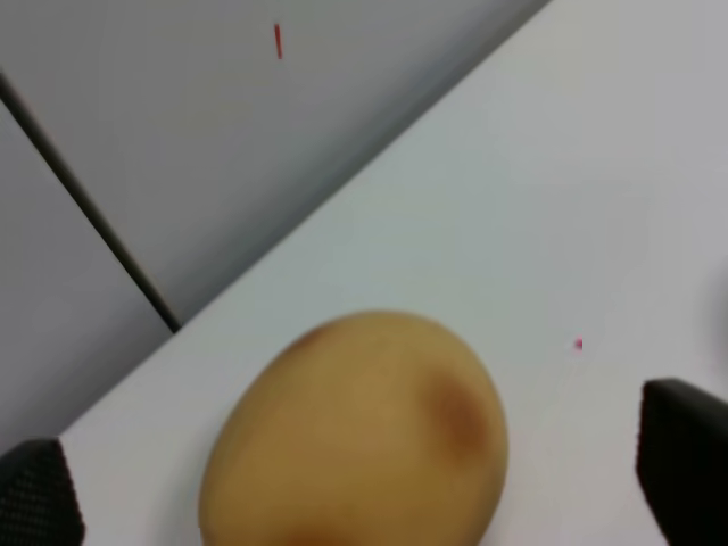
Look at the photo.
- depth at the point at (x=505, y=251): 30.9 centimetres
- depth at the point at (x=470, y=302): 29.6 centimetres
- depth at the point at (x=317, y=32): 32.5 centimetres
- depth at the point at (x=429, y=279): 30.6 centimetres
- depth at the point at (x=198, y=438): 27.7 centimetres
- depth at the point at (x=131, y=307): 32.0 centimetres
